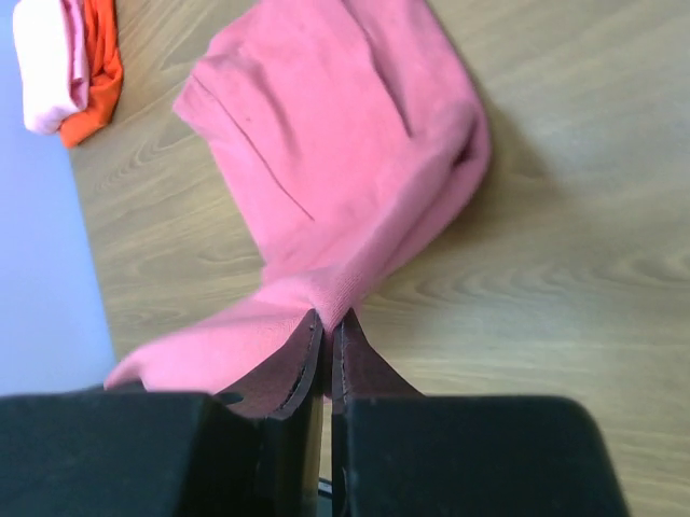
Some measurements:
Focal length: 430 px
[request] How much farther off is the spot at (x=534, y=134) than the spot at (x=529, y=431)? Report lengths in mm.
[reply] 213 mm
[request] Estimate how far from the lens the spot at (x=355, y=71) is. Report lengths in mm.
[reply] 307 mm
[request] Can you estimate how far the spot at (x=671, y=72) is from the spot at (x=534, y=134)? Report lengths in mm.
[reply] 66 mm
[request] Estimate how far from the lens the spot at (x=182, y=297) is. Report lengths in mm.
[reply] 547 mm
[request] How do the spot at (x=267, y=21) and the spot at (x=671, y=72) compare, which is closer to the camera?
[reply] the spot at (x=671, y=72)
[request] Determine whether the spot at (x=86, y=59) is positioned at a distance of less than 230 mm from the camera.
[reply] no
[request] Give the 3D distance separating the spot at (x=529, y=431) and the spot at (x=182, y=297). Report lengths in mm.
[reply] 564 mm
